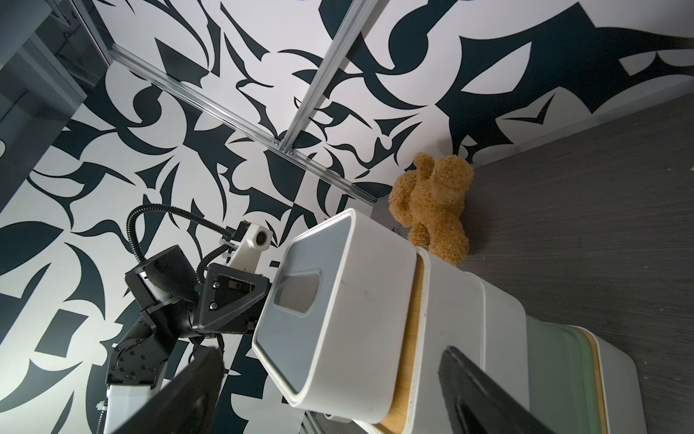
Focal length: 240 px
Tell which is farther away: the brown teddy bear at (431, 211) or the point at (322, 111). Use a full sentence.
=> Of the brown teddy bear at (431, 211) and the point at (322, 111), the one farther from the camera is the point at (322, 111).
